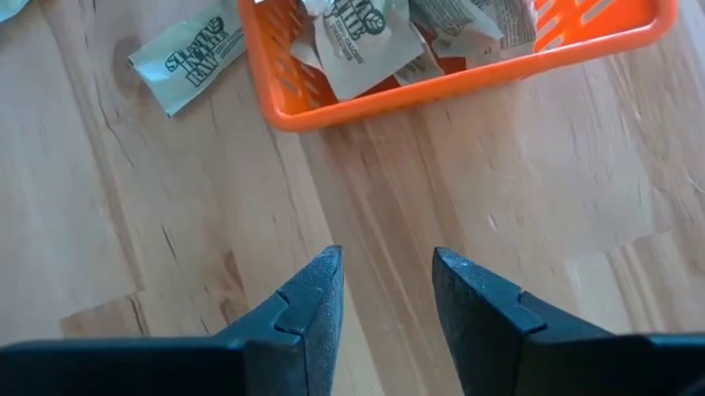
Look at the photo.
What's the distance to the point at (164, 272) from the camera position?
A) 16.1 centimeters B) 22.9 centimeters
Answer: A)
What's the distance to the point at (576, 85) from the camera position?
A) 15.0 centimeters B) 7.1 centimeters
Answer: A)
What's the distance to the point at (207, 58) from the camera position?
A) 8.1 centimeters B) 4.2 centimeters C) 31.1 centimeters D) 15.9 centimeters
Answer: D)
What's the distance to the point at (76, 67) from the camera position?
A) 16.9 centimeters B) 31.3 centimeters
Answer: A)
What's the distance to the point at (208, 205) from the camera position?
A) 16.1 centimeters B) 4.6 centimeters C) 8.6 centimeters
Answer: A)
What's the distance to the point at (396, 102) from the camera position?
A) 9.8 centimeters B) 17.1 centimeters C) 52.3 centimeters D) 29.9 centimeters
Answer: A)
